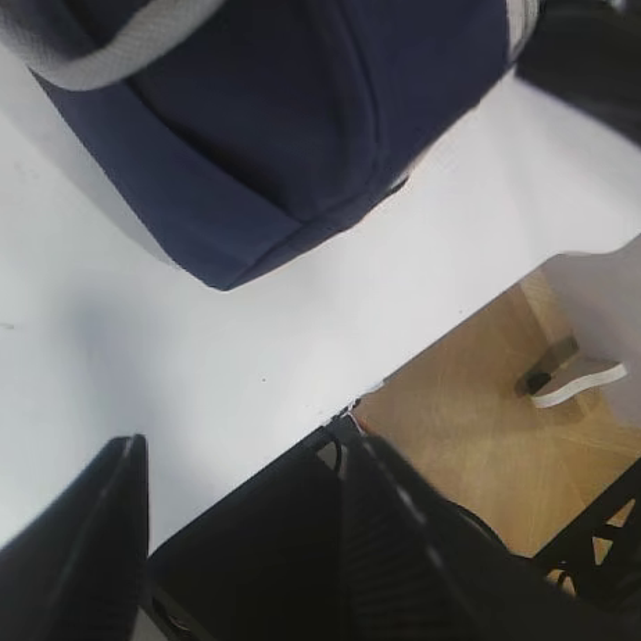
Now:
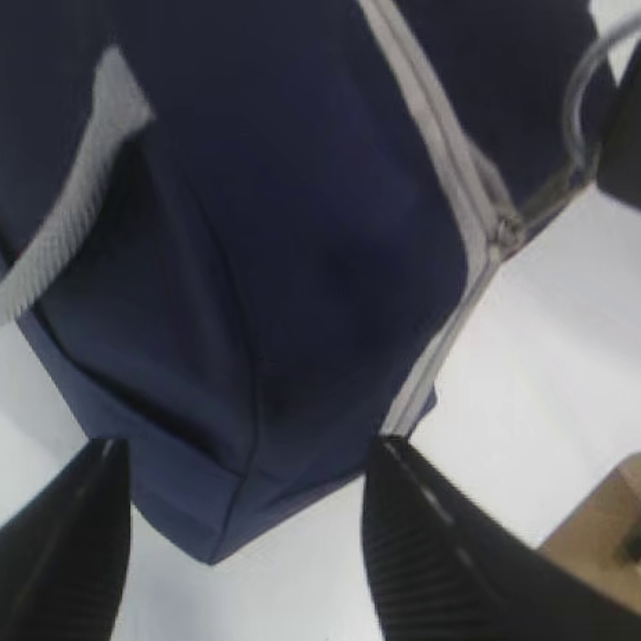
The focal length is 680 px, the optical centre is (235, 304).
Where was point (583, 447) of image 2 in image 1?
[518, 245]
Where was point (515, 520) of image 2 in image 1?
[445, 303]
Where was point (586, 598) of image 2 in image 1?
on the gripper
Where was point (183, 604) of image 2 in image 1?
[137, 342]
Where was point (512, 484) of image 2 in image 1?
[448, 271]
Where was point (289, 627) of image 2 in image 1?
[231, 372]
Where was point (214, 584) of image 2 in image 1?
[166, 328]
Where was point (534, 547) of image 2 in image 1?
[458, 328]
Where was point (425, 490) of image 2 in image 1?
on the gripper
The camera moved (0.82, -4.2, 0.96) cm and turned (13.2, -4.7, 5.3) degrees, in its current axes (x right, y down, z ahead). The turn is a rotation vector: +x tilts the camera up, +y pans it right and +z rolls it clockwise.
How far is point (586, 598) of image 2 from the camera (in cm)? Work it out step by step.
Match in image 1: it moves with the camera, so can't triangulate
Estimated depth ≈ 7.1 cm
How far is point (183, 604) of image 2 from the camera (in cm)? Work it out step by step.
Match in image 1: (137, 342)
Lens distortion: small
With the camera's turn undone = (137, 342) rotated by (-13.2, 4.7, -5.3) degrees = (202, 510)
Parallax in y = 510 − 604 = -94 px
Pixels from centre = 510 − 304 = 206 px
Depth = (focal length × move down − pixels from centre × move ahead) ÷ parallax = (680 × (-4.2) − 206 × 0.96) ÷ (-94) = (-2856 − 197.76) ÷ (-94) = -3053.76 ÷ (-94) = 32.5 cm
